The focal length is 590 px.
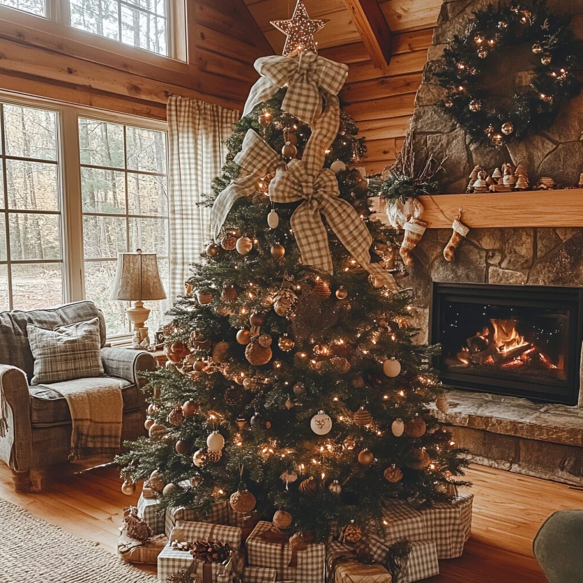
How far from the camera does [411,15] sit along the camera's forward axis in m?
4.37

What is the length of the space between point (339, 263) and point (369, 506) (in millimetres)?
870

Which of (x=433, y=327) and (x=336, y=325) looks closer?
(x=336, y=325)

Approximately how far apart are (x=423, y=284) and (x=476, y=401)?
79cm

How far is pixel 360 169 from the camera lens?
221cm

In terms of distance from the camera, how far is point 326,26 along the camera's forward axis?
15.6ft

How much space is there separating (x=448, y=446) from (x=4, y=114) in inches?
127

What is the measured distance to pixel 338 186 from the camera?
216 cm

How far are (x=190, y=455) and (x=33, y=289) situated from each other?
2149mm

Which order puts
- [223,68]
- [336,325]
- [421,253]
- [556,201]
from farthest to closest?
[223,68] > [421,253] > [556,201] > [336,325]

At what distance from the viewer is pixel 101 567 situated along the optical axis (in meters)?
2.18

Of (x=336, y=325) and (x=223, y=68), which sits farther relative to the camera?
(x=223, y=68)

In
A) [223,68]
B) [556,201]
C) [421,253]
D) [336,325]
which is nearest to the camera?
[336,325]

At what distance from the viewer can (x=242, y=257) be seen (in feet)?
7.02

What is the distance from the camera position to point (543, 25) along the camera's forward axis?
321 cm

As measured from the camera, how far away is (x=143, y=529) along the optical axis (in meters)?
2.27

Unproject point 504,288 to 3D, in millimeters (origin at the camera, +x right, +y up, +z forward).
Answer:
(1268, 15, 3540)

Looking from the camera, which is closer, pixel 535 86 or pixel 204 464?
pixel 204 464

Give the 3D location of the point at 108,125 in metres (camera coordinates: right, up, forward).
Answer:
(-1.31, 1.18, 4.24)

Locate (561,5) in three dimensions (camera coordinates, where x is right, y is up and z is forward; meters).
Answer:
(1.48, 1.56, 3.24)

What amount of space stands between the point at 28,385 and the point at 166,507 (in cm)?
118

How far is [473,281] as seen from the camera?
3607 mm

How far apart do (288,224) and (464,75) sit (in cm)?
200
